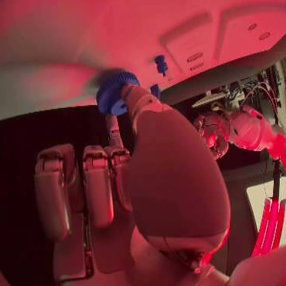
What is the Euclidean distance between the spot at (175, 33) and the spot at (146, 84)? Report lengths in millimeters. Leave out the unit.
121

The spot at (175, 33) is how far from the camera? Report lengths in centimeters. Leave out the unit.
7.2

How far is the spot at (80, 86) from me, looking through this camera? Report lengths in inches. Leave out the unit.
4.3

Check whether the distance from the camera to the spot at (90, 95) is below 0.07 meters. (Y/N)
N

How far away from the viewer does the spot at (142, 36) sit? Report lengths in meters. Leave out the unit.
0.070

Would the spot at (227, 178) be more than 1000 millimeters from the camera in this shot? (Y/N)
Y

